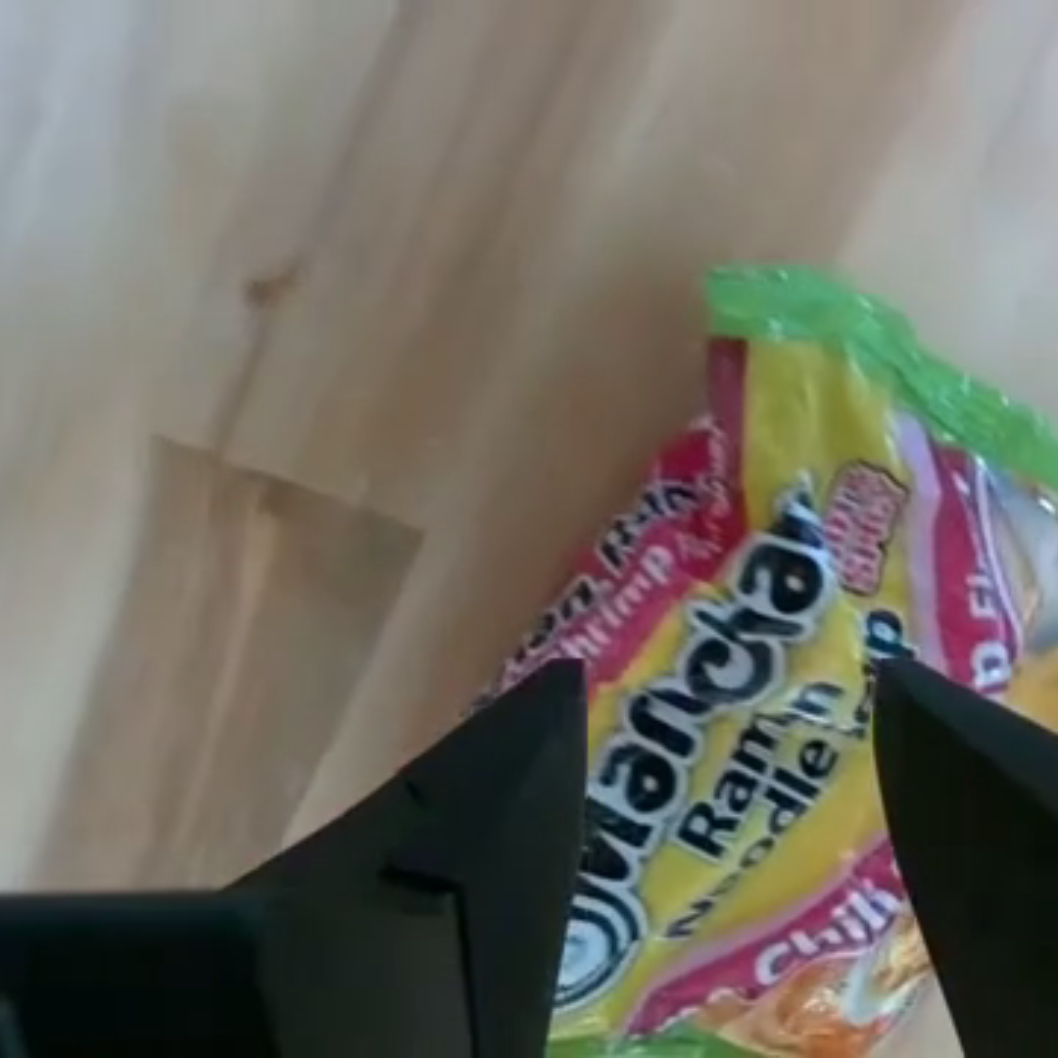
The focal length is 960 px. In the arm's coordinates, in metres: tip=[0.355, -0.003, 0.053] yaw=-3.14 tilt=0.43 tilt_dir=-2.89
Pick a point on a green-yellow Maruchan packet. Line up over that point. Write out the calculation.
Green-yellow Maruchan packet: pixel (874, 518)
Spot straight below the gripper: (645, 636)
Offset right in the image ≈ 0.031 m
Offset up in the image ≈ 0.016 m
Image right, in the arm's axes = (cos(yaw), sin(yaw)) = (cos(-3.14), sin(-3.14)) = (-1.000, -0.002)
Image up, in the arm's axes = (-sin(yaw), cos(yaw)) = (0.002, -1.000)
Move = offset right × image right + offset up × image up = 0.031 × (-1.000, -0.002) + 0.016 × (0.002, -1.000) = (-0.031, -0.016) m
Goal = tip + move = (0.355, -0.003) + (-0.031, -0.016) = (0.324, -0.019) m
Length of the move = √((-0.031)² + (-0.016)²) = 0.035 m
Lined up to begin with (within 0.02 m)? 0.035 ≥ 0.02, so no
